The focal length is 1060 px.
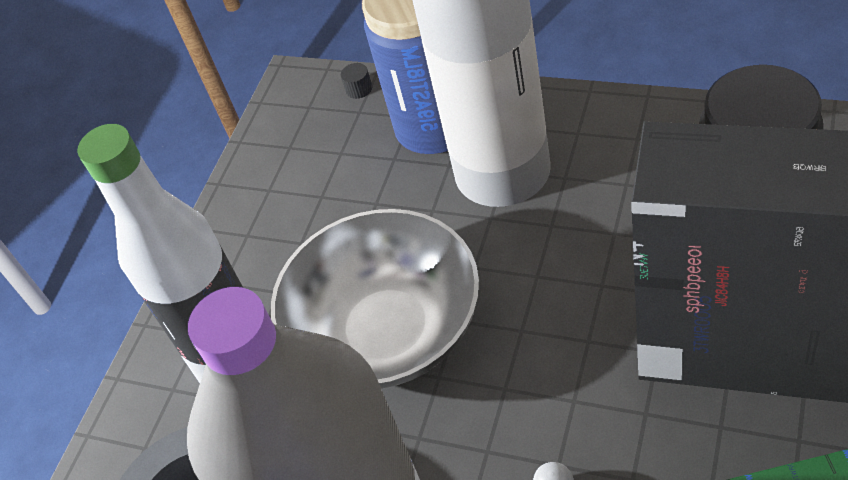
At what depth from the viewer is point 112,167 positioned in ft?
1.94

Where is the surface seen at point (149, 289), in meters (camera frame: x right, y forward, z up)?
(-0.170, 0.658, -0.031)

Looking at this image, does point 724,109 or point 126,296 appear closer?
point 724,109

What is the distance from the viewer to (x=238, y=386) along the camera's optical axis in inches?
16.23

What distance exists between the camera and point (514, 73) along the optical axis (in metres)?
0.72

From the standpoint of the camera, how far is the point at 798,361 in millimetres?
644

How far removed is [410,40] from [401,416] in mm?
267

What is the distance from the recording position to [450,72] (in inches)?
28.10

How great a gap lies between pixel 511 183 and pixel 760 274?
0.823 ft

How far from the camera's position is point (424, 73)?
786 millimetres

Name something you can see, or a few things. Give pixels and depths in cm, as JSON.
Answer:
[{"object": "bottle", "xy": [157, 237], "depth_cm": 63.5}]

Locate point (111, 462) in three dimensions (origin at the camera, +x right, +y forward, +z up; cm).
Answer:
(-21.7, 74.0, -15.5)

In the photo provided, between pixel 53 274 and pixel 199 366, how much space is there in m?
1.04

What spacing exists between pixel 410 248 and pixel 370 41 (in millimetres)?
155

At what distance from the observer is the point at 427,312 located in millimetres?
764

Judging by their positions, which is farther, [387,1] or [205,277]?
[387,1]

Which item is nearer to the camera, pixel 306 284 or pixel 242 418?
pixel 242 418

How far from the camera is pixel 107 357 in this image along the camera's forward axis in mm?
1556
